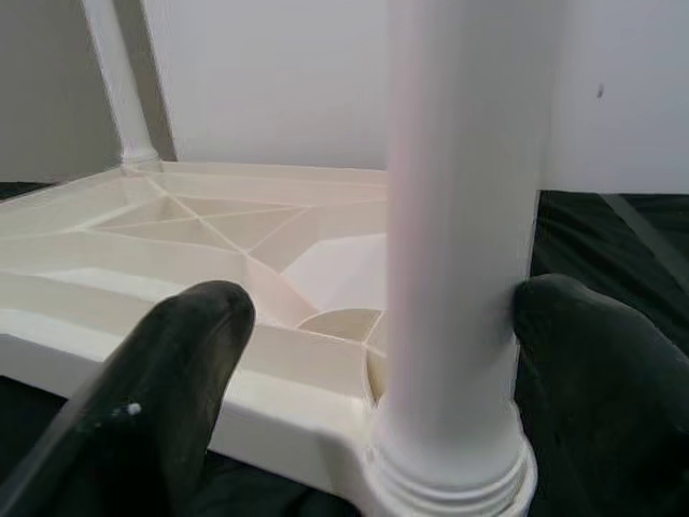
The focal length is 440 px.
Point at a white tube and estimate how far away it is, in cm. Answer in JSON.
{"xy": [469, 69], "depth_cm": 7.8}
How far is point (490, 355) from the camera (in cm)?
10.1
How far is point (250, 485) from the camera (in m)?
0.154
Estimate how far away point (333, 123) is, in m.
0.478
